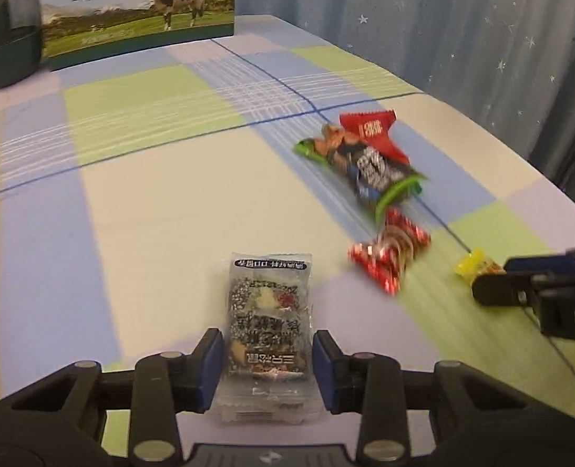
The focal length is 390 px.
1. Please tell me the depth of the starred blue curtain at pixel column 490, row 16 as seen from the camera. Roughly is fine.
81 centimeters
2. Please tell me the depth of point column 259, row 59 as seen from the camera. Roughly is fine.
46 centimeters
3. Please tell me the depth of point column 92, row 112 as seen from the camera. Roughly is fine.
34 centimeters
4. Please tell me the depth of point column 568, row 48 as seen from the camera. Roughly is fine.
75 centimeters
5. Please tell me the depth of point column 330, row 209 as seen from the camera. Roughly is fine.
26 centimeters
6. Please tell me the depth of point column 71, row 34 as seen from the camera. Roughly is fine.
41 centimeters
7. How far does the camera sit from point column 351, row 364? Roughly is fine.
10 centimeters
